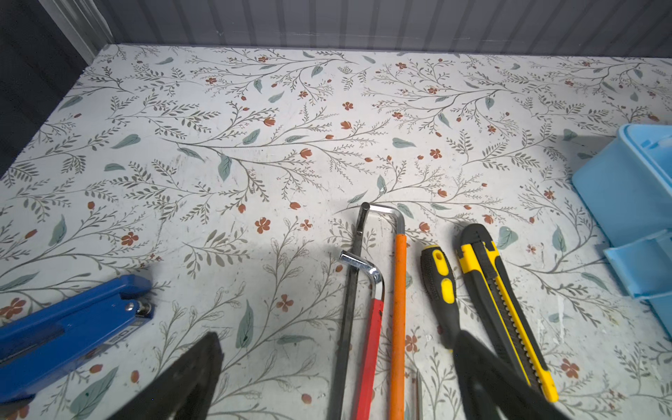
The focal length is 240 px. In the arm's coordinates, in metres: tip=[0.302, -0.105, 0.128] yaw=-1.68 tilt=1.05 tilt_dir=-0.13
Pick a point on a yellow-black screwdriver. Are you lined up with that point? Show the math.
Yellow-black screwdriver: pixel (435, 267)
Spot straight below the gripper: (328, 361)
Gap right in the image: about 0.095 m
Gap up in the image: about 0.067 m
Image right, in the arm's axes = (cos(yaw), sin(yaw)) = (cos(-1.68), sin(-1.68)) = (-0.109, -0.994)
Image up, in the arm's axes = (-sin(yaw), cos(yaw)) = (0.994, -0.109)
Move = gap right * image right + gap up * image up = 0.095 * (-0.109, -0.994) + 0.067 * (0.994, -0.109) = (0.056, -0.102) m
New position = tip + move = (0.302, -0.105) + (0.056, -0.102) = (0.358, -0.207) m
Distance to move = sqrt(0.056^2 + (-0.102)^2) = 0.116 m
Lined up (within 0.02 m)? 0.116 >= 0.02, so no
